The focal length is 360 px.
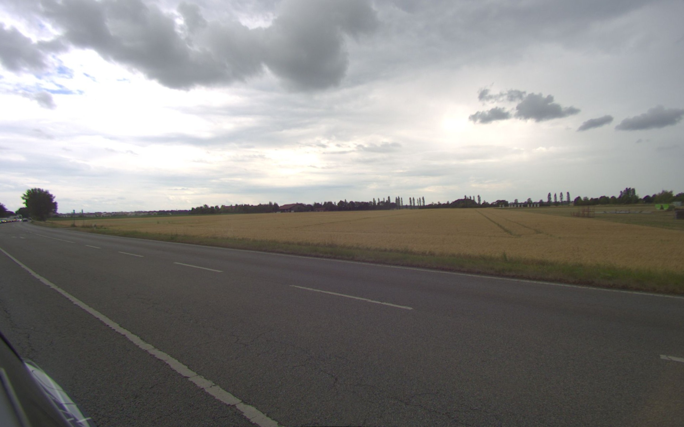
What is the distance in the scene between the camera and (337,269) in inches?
388

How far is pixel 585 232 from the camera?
85.1 feet

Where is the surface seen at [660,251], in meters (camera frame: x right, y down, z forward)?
(11.90, 1.41, 13.07)

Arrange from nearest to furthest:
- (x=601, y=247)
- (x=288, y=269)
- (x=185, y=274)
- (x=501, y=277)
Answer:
(x=501, y=277)
(x=185, y=274)
(x=288, y=269)
(x=601, y=247)

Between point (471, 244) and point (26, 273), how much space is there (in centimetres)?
1624

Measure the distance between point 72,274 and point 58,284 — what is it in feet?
5.80

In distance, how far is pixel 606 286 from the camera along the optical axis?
7.26 meters

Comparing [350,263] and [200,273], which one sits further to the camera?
[350,263]

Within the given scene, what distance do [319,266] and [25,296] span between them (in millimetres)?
6707

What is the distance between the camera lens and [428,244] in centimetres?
1707

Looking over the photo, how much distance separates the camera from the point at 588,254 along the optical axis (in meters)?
12.1

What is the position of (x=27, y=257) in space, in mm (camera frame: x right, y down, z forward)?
(-12533, 1770, 14417)

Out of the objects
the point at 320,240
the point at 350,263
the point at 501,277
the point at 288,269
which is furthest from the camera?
the point at 320,240

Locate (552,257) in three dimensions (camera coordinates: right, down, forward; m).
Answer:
(7.30, 1.49, 12.03)

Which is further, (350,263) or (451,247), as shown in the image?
(451,247)

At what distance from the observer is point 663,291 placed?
666cm

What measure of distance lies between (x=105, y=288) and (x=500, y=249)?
13622mm

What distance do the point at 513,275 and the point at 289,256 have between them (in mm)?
7942

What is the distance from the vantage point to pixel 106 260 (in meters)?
12.6

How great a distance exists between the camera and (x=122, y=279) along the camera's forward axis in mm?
8656

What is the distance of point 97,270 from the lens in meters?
10.1

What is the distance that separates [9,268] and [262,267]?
789 cm
